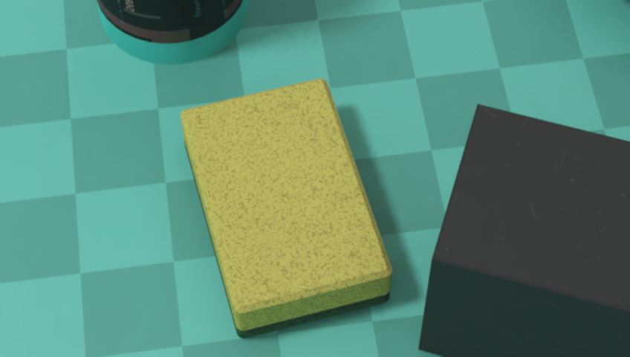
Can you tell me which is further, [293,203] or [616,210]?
[293,203]

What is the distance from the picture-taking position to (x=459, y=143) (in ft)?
1.879

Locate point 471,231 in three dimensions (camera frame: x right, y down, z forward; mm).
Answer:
(52, 18, 467)

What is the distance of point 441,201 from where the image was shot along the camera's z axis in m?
0.559

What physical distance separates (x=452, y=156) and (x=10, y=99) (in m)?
0.185

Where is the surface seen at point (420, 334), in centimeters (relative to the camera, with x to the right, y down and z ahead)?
(3.9, 5.7, 51.3)

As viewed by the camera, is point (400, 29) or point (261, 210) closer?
point (261, 210)

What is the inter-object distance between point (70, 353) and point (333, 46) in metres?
0.174

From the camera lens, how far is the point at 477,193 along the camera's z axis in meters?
0.475

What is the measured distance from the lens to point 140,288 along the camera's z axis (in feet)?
1.767

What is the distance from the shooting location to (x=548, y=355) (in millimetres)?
496

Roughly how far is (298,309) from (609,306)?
0.396 feet

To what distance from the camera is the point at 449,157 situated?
569 mm

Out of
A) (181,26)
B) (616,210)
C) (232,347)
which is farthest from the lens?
(181,26)

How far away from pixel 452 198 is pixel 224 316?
11.0cm

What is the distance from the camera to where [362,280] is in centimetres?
51.4

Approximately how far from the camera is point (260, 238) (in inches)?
20.54
